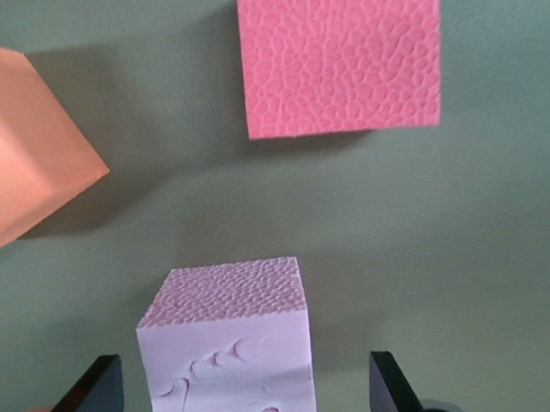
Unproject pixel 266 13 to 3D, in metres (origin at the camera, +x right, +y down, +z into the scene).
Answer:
(-0.003, -0.056, 0.123)

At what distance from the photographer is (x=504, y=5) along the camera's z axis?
7.08 inches

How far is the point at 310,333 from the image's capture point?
0.688ft

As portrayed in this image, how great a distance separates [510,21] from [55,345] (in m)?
0.261

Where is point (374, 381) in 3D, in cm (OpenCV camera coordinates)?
(3.4, 5.9, 14.2)

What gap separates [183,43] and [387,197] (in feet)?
0.375

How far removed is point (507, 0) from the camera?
0.179 meters

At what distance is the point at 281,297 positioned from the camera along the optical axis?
0.158 metres

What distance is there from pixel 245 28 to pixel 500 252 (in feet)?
0.527

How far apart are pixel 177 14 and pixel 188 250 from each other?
105 millimetres

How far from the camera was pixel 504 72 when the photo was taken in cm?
18.6

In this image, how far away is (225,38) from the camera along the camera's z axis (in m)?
0.180

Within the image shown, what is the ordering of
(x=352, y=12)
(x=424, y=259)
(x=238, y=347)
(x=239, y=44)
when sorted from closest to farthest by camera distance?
(x=352, y=12)
(x=238, y=347)
(x=239, y=44)
(x=424, y=259)

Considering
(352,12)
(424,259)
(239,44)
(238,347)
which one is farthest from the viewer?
(424,259)

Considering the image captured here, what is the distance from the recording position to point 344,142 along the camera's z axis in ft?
0.626

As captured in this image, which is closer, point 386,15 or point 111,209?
point 386,15

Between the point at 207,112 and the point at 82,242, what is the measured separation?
8.5cm

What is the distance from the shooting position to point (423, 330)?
21.0 cm

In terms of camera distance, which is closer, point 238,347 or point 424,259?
point 238,347

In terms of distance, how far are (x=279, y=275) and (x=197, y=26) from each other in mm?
112

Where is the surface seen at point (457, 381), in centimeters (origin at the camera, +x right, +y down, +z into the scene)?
(9.5, 9.1, 21.7)

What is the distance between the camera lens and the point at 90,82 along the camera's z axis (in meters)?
0.183

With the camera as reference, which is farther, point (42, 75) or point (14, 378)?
point (14, 378)
